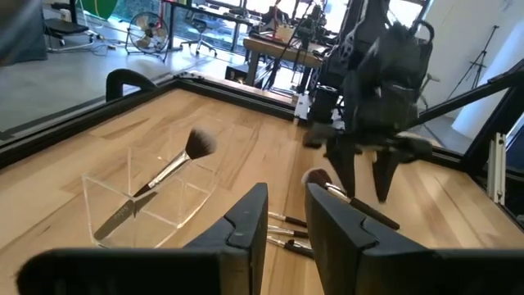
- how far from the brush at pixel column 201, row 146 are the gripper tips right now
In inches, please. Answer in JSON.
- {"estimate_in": 6.1}
